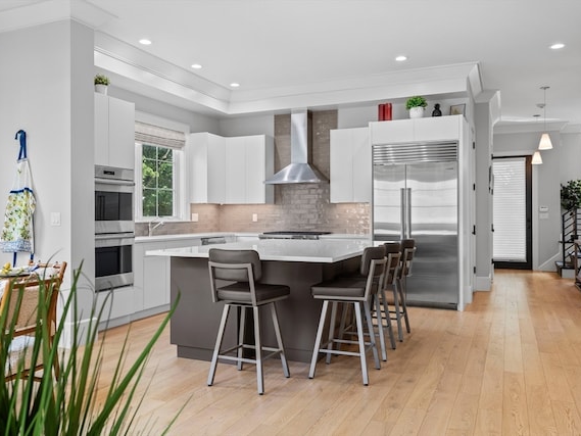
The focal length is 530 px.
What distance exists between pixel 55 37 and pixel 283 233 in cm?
390

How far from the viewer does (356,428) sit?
9.23 feet

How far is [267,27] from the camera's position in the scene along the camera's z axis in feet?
16.4

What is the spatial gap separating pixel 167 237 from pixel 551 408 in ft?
14.2

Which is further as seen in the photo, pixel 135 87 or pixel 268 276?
pixel 135 87

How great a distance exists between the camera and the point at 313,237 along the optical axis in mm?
7096

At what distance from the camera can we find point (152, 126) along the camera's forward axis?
6.72 m

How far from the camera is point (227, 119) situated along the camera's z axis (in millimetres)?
8196

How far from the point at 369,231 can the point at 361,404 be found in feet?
14.1

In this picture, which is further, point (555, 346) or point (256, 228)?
point (256, 228)

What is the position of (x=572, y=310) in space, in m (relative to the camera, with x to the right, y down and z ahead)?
(3.34, 1.10, 6.30)

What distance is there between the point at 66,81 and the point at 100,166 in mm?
903

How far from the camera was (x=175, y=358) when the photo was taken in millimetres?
4173

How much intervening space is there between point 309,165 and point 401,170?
1431mm

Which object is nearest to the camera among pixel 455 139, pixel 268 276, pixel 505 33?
pixel 268 276

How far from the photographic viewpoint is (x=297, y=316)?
3992 mm

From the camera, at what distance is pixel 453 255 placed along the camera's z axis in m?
6.27

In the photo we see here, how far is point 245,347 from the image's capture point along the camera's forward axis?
3.74 m

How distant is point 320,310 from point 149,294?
255 centimetres

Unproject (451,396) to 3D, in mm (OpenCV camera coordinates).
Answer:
(1011, 1120, 3318)

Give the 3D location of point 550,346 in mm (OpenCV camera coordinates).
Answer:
(2253, 1114, 4597)

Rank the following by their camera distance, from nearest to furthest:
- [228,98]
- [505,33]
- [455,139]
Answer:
[505,33] → [455,139] → [228,98]

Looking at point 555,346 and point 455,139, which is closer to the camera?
point 555,346
